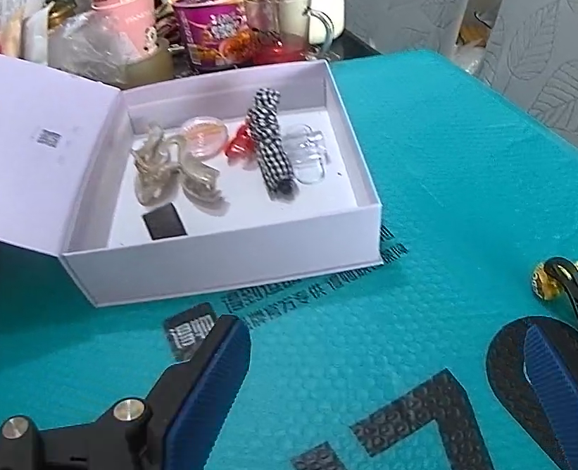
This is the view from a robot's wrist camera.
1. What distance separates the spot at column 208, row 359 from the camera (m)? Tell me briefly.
The camera is 0.099 m from the spot at column 208, row 359.
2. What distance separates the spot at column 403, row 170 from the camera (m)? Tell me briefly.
The camera is 0.357 m from the spot at column 403, row 170.
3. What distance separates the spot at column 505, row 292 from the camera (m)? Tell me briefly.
The camera is 0.263 m from the spot at column 505, row 292.
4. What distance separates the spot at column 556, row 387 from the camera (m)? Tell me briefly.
The camera is 0.084 m from the spot at column 556, row 387.
